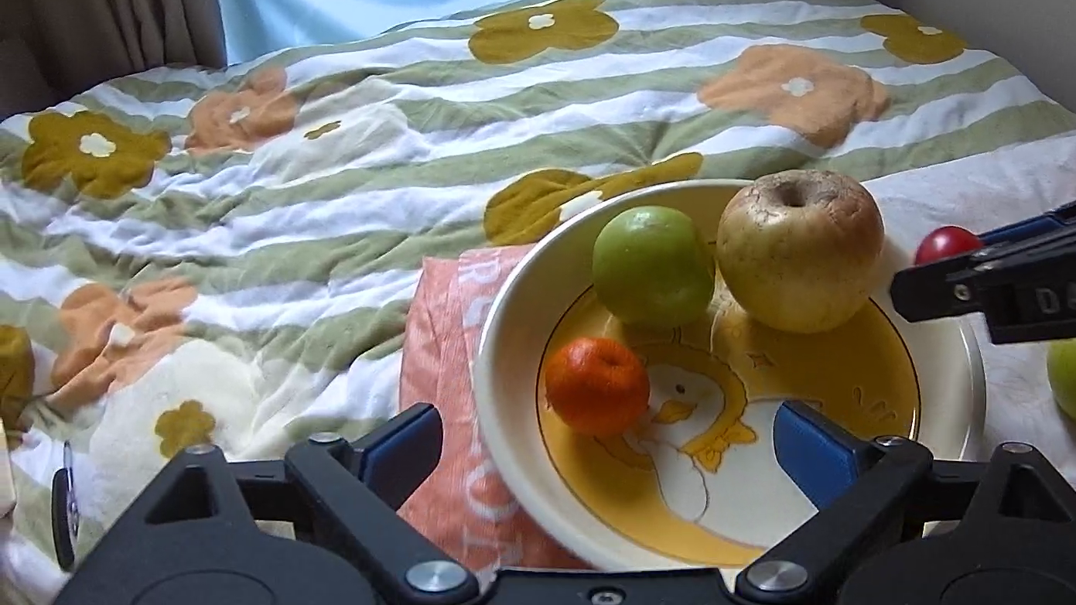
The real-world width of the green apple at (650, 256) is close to 5 cm.
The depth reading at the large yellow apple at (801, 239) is 21 cm.
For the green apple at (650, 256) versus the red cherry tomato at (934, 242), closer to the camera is the red cherry tomato.
